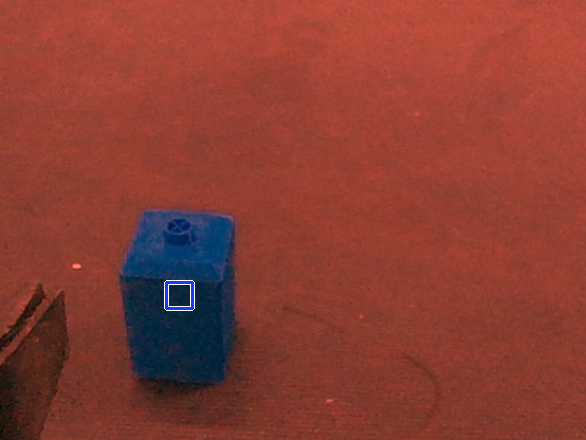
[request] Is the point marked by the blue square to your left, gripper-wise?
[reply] Yes
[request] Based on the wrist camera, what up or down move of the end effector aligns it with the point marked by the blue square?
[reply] Down 6.0in
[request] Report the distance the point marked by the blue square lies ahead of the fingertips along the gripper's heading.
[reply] 6.2in
